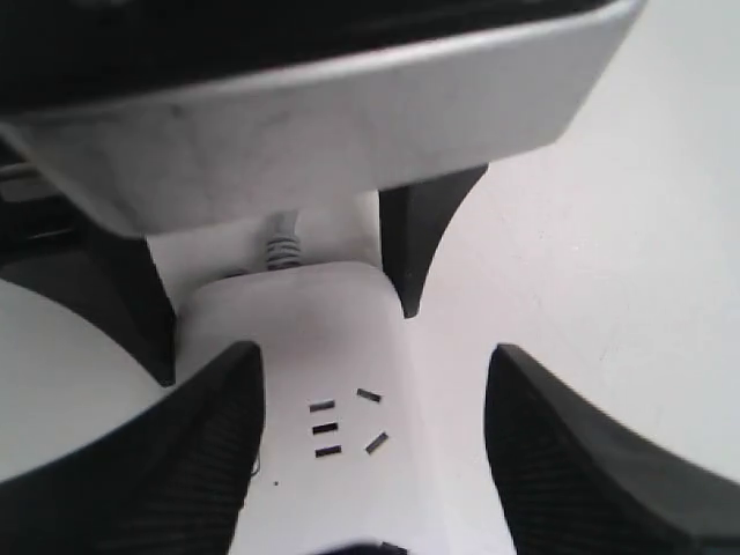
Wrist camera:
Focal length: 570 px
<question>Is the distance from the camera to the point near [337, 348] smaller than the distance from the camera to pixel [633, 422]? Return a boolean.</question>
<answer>true</answer>
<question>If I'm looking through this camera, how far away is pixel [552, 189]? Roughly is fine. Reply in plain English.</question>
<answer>Approximately 23 centimeters.</answer>
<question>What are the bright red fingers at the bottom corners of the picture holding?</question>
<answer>The fingers at the bottom corners are black, not red, and they aren't holding anything.</answer>
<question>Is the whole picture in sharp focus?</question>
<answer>No, the picture is somewhat soft, and the parts nearest the camera are blurry.</answer>
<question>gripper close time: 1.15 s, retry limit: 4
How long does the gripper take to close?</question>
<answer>1.15 s</answer>
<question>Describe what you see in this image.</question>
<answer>A close-up view shows a white object with small dark slots and a cable at one end, between two black gripper fingers, with a blurry grey and black device above it, all against a pale surface.</answer>
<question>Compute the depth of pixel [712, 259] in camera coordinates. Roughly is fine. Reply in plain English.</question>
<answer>Roughly 23 centimeters.</answer>
